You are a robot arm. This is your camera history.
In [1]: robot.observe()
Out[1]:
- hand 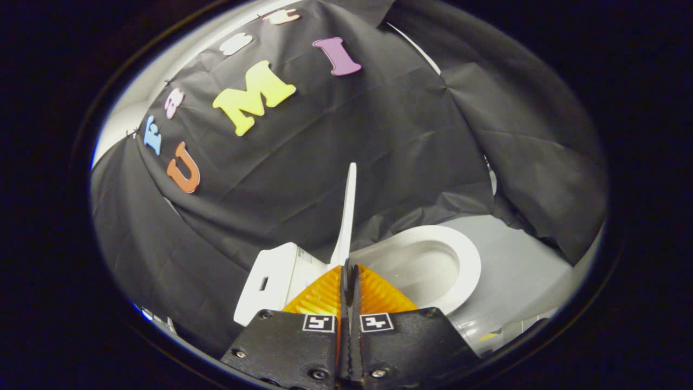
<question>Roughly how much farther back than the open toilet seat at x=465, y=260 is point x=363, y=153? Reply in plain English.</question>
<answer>Looks like 54.5 cm.</answer>
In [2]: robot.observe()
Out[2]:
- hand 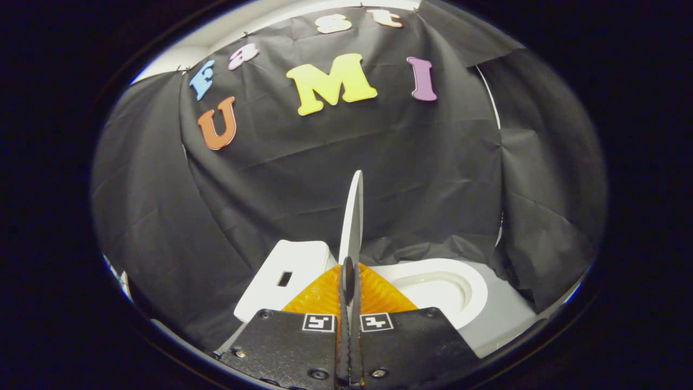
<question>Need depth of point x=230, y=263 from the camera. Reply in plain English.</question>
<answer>100.6 cm, roughly.</answer>
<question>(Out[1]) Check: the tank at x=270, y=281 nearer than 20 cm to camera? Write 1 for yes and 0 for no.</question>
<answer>0</answer>
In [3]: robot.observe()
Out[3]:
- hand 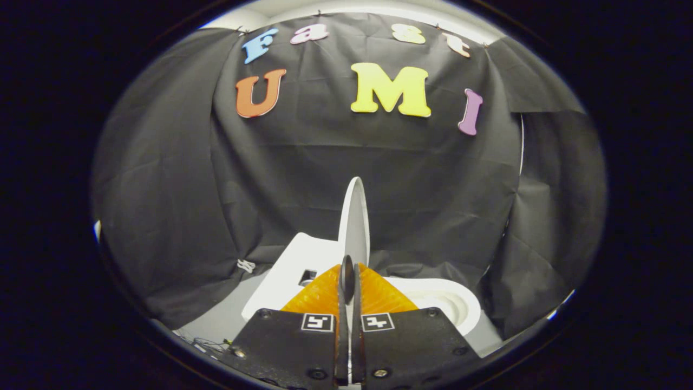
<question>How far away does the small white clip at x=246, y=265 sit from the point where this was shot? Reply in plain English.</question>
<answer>Estimated at 108.5 cm.</answer>
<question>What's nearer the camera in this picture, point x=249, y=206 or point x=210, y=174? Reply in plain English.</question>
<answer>It looks like point x=210, y=174 is nearer.</answer>
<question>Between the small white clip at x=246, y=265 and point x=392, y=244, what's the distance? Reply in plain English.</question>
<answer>Estimated: 113.5 cm.</answer>
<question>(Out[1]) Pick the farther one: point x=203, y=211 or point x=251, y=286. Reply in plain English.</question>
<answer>Probably point x=203, y=211.</answer>
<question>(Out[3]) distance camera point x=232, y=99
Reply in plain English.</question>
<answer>66.8 cm or so.</answer>
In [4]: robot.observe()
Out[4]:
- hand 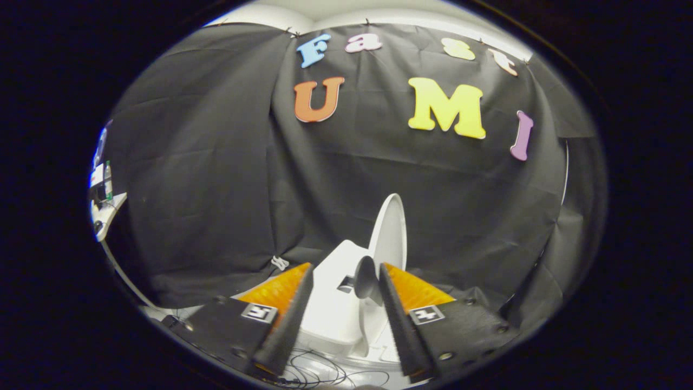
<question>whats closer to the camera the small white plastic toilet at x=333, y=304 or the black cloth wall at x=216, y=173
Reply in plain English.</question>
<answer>It's the small white plastic toilet.</answer>
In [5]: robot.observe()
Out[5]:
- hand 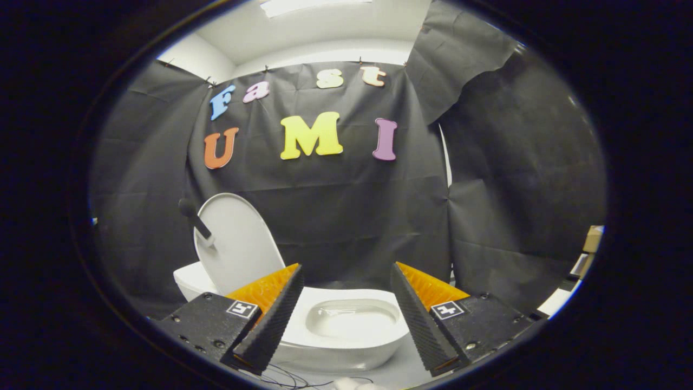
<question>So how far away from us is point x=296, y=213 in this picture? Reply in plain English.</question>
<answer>Around 103.8 cm.</answer>
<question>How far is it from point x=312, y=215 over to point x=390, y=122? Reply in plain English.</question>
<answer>Just about 83.8 cm.</answer>
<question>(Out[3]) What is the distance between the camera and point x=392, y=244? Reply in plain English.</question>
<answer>Looks like 110.4 cm.</answer>
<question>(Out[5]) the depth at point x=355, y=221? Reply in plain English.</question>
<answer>It's roughly 106.9 cm from the lens.</answer>
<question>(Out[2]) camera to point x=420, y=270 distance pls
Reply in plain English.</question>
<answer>Maybe 50.6 cm.</answer>
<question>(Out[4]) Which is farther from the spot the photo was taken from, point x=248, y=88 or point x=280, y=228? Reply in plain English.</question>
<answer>Point x=280, y=228.</answer>
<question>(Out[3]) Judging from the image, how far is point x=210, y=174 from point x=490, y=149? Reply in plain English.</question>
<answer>About 167.8 cm, straight-line.</answer>
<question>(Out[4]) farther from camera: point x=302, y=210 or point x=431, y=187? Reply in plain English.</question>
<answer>Point x=302, y=210 is further away.</answer>
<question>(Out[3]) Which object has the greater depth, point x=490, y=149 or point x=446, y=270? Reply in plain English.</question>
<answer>It's point x=446, y=270.</answer>
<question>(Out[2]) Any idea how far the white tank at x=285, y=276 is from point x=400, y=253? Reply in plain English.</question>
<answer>Just about 96.3 cm.</answer>
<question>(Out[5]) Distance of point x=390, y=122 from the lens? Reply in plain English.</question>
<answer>I'd estimate 99.5 cm.</answer>
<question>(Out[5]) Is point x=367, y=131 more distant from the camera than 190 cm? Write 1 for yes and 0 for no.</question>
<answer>0</answer>
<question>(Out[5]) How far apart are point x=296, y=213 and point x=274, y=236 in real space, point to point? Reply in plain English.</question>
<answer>approx 25.4 cm</answer>
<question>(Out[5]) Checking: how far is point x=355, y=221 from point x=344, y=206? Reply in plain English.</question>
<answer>Around 13.0 cm, point to point.</answer>
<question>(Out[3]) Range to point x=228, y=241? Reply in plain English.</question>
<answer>Point x=228, y=241 sits about 101.3 cm away.</answer>
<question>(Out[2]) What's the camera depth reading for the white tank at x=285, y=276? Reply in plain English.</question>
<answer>39.7 cm.</answer>
